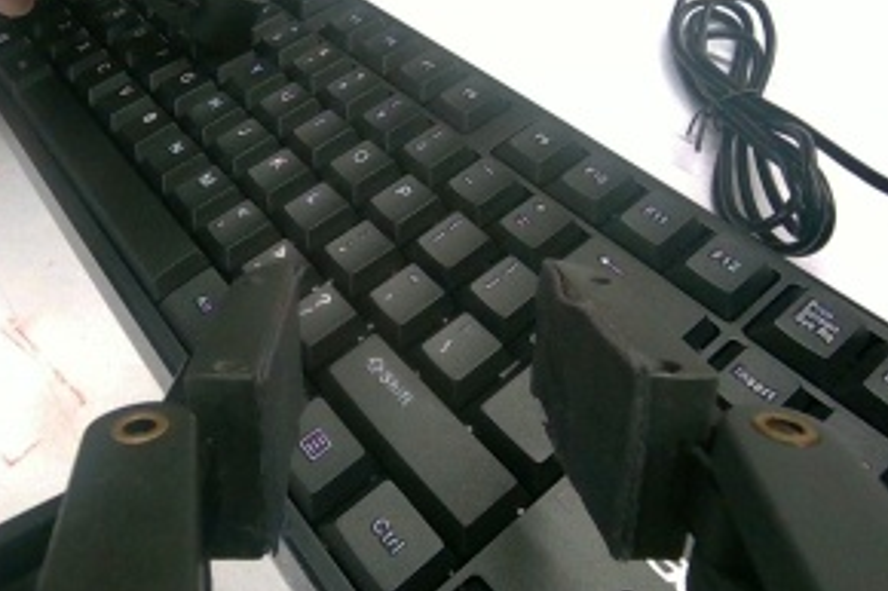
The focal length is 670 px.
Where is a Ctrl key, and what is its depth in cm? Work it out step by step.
Position in the image: (390, 552)
Edge pixels: (353, 580), (425, 523)
Size in the image = √((425 - 353)² + (580 - 523)²) = 92 px
Actual size ≈ 1.7 cm
Depth = focal length × actual size / size in the image = 670 × 1.7 / 92 = 12.4 cm
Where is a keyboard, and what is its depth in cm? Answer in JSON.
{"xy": [332, 148], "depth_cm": 19.2}
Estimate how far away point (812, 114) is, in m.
0.213
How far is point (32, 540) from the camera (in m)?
0.063
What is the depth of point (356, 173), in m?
0.182
